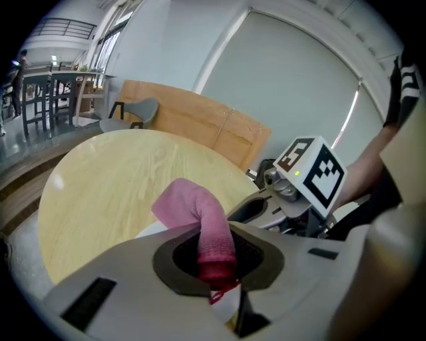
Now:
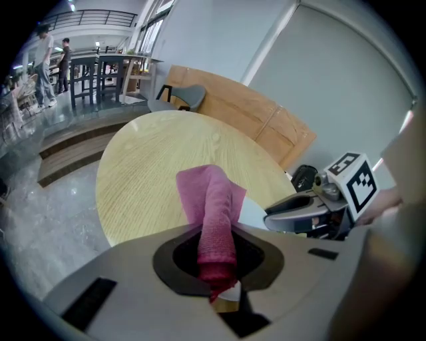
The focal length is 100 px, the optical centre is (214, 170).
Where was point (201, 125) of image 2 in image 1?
[144, 142]
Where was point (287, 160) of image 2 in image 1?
[247, 158]
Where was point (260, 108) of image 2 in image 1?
[213, 113]
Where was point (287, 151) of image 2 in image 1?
[246, 150]
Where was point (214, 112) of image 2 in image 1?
[169, 124]
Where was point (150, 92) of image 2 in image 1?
[104, 111]
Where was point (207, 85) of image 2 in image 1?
[159, 97]
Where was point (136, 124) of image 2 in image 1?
[72, 156]
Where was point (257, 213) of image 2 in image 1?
hidden
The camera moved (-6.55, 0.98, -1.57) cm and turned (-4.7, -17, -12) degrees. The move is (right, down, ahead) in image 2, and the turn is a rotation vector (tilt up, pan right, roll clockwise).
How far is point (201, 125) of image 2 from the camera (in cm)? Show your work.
Match in image 1: (144, 142)
Lens distortion: too large to triangulate
Estimated depth ≈ 33.9 cm
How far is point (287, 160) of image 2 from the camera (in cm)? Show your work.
Match in image 1: (247, 158)
Lens distortion: too large to triangulate
Estimated depth ≈ 79.1 cm
